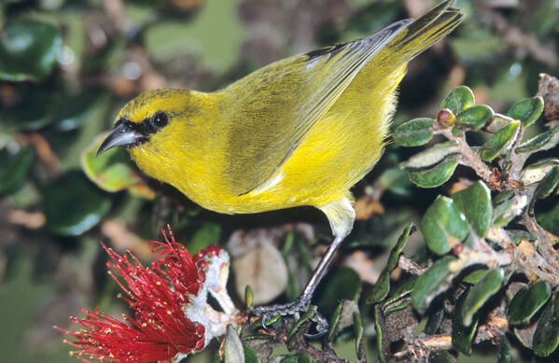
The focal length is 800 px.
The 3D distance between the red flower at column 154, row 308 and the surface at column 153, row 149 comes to 51 mm.
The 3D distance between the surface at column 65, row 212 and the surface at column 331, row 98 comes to 98 mm.
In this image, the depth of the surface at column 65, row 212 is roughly 270 mm.
